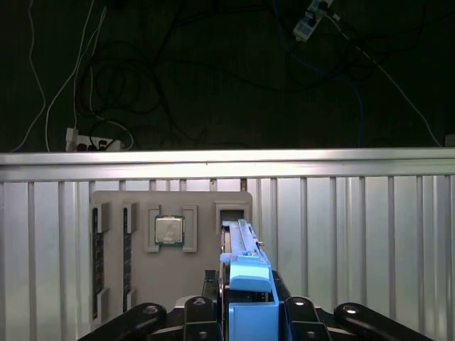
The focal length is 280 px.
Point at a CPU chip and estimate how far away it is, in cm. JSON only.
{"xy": [170, 230], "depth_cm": 34.8}
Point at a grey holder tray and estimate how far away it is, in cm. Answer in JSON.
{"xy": [136, 263], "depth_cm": 35.7}
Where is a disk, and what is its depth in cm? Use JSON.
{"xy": [251, 279], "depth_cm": 12.1}
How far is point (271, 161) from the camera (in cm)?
37.3
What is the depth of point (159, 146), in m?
1.197
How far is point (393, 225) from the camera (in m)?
0.376
